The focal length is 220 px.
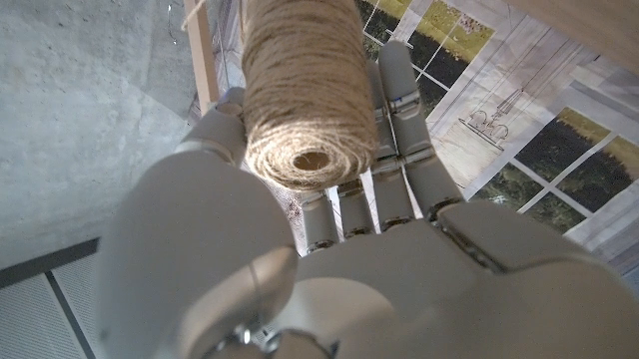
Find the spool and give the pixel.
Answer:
(303, 85)

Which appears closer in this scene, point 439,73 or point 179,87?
point 439,73

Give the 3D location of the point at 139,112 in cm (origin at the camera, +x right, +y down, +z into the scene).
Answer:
(-71.9, -27.6, 91.2)

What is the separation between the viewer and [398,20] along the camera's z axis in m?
0.548

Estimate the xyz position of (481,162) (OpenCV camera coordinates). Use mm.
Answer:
(383, -49, 509)

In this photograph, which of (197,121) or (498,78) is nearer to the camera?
(498,78)

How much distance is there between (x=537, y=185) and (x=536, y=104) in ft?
0.511

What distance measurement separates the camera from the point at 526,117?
463mm

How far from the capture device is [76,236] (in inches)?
42.37

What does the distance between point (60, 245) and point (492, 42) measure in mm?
1754

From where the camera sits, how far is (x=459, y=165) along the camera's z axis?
20.89 inches

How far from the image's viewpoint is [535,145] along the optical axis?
463 mm

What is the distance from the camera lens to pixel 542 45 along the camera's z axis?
43.8 cm

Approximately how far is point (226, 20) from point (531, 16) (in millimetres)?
900

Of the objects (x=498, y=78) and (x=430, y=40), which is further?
(x=430, y=40)

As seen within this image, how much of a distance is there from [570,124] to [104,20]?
47.47 inches

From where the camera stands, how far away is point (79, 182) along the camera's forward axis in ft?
3.027

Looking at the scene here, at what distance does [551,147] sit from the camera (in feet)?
1.485
